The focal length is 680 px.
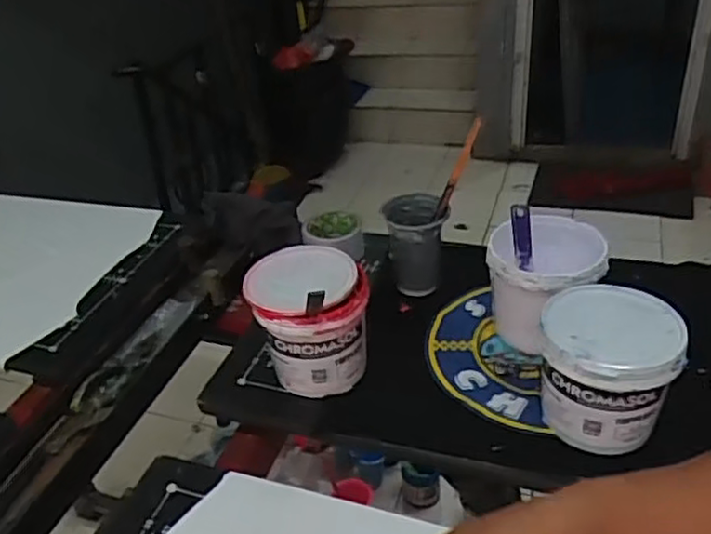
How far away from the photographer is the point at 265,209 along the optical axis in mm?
1056

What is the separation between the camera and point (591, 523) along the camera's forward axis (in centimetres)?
34.1

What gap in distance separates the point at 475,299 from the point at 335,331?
265mm

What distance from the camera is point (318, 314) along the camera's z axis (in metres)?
0.707

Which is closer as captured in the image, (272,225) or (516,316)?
(516,316)

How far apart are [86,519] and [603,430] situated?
1473mm

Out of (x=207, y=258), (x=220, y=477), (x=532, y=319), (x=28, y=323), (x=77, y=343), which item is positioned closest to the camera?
(x=220, y=477)

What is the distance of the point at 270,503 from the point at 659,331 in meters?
0.407

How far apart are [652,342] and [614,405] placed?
2.67 inches

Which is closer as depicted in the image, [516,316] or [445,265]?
[516,316]

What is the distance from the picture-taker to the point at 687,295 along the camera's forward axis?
94.5 cm

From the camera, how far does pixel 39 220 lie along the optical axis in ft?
4.013

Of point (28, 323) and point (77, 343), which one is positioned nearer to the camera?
point (77, 343)

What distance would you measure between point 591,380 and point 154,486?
0.446 metres

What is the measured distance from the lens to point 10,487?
2.298ft

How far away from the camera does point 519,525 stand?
0.336 m

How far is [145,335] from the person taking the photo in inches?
34.95

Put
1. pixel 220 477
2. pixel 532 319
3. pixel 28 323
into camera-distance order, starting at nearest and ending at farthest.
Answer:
1. pixel 220 477
2. pixel 532 319
3. pixel 28 323

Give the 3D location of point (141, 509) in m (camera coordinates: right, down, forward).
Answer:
(-0.216, 0.244, 0.677)

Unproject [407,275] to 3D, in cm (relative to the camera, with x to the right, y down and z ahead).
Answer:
(7.7, 1.3, 101.8)

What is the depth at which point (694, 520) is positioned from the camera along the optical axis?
1.165ft

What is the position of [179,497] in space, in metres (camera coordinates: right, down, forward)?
(-0.177, 0.231, 0.676)

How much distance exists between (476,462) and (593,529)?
36.8 centimetres
